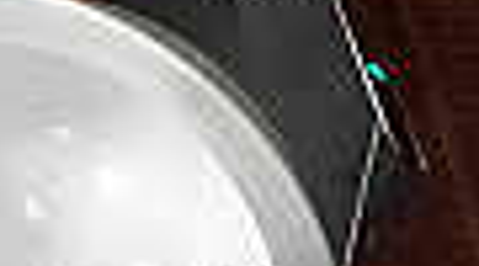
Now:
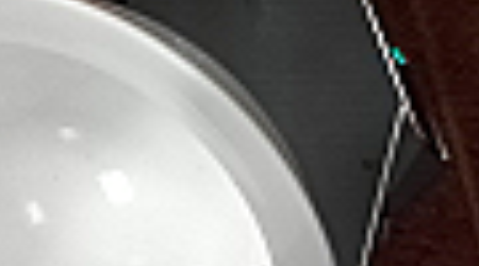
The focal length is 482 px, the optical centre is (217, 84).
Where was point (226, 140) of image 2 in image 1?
moved
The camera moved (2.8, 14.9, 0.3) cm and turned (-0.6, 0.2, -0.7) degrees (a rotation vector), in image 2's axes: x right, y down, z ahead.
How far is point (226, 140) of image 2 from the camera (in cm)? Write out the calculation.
In image 1: it moved, so can't triangulate
Depth ≈ 13.3 cm
